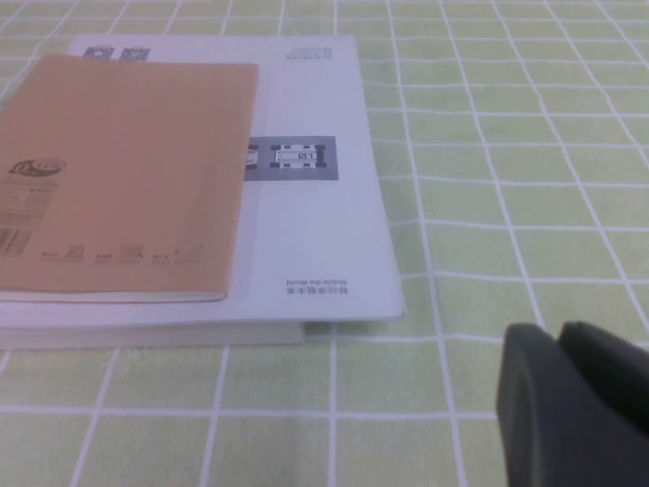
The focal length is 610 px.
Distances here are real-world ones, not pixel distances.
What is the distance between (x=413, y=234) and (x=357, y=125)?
0.282ft

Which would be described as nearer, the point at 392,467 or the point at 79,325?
the point at 392,467

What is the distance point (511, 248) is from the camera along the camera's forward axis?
0.32 meters

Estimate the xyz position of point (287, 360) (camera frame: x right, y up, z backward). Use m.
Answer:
(-0.013, -0.048, -0.267)

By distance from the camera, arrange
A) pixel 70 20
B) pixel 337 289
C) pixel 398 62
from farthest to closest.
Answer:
pixel 70 20
pixel 398 62
pixel 337 289

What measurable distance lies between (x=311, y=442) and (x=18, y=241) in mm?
158

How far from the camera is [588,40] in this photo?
50.1 cm

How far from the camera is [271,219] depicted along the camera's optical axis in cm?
30.8

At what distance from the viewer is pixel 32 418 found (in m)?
0.25

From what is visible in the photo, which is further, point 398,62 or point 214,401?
point 398,62

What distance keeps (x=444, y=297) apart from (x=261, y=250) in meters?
0.09

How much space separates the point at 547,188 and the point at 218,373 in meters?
0.22

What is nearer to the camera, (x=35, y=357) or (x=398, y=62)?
(x=35, y=357)

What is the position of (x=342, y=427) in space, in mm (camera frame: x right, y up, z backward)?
(10, -70, -243)

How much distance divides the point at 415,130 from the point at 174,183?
0.559 feet

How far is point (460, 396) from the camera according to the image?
25.4cm

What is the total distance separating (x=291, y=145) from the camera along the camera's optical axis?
354mm

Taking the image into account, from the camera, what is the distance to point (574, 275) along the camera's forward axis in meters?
0.31

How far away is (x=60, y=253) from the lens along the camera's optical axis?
274 mm

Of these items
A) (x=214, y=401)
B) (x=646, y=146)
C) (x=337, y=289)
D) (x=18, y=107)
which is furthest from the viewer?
(x=646, y=146)

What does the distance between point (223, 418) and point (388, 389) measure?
6.9 centimetres

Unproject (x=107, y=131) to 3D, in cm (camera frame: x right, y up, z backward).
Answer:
(-11.6, 6.7, -34.5)

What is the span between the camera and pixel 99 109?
14.23 inches
